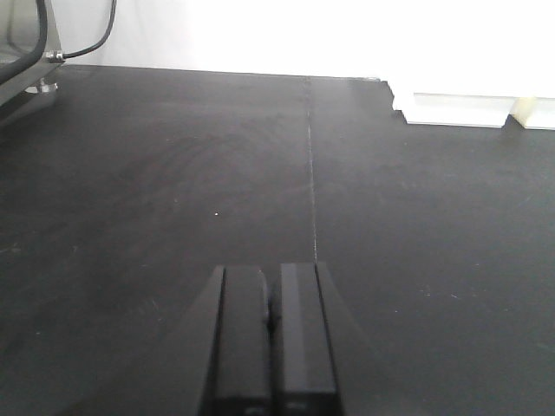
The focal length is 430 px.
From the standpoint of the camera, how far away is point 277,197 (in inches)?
17.28

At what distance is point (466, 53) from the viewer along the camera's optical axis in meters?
0.747

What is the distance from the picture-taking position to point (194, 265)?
13.75 inches

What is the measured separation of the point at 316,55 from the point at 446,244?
0.491 m

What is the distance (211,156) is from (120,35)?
0.407 metres

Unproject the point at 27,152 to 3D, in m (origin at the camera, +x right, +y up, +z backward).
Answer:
(-0.282, 0.045, -0.503)

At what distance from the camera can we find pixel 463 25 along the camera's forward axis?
717mm

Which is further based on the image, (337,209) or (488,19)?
(488,19)

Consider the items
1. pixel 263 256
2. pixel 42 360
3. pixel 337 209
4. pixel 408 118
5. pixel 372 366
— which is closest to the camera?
pixel 372 366

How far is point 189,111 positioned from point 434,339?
1.496ft

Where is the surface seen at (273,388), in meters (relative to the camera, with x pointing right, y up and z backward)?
(0.001, -0.034, -0.074)

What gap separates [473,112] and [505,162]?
10.2 centimetres

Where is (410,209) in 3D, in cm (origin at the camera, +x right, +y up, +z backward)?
(14.1, -1.8, -42.6)

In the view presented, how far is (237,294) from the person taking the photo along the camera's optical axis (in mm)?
100

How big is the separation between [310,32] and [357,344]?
2.416 ft

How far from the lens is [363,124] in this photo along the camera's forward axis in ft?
1.966

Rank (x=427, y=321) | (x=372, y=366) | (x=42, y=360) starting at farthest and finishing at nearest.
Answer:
1. (x=427, y=321)
2. (x=42, y=360)
3. (x=372, y=366)

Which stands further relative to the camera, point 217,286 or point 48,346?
point 48,346

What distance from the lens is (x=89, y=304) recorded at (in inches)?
12.31

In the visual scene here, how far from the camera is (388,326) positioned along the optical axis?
0.302 meters

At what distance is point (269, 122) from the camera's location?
0.597 metres

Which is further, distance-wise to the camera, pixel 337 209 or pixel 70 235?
pixel 337 209

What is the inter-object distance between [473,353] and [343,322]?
24.5 centimetres
